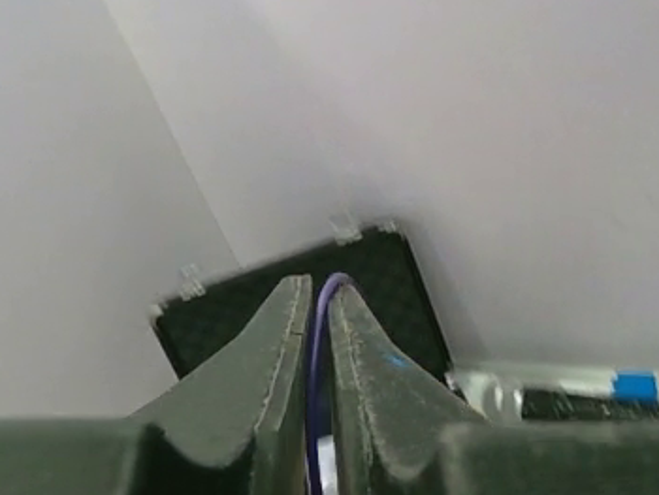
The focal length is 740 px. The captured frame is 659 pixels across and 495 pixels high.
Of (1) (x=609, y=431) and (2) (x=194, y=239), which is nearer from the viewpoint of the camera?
(1) (x=609, y=431)

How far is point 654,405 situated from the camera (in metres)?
0.76

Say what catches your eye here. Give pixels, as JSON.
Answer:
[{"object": "purple cable", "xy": [315, 356]}]

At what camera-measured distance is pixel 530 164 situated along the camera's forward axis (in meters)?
0.74

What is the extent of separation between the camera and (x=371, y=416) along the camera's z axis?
3.15 inches

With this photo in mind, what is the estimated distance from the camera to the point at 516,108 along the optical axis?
2.308 ft

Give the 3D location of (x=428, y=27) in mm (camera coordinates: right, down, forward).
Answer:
(92, -206, 680)

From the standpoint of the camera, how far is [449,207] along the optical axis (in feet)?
2.70

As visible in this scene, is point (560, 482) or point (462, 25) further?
point (462, 25)

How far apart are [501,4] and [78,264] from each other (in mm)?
519

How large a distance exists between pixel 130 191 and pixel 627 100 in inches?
22.05

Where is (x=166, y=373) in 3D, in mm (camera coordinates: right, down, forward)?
(-206, 159, 944)

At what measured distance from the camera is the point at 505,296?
34.50 inches

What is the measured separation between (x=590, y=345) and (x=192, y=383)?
848 mm

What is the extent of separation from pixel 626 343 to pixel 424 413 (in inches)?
32.76

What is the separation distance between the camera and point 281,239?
995 mm

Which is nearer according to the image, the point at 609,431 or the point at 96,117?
the point at 609,431

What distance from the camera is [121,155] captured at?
87.2cm
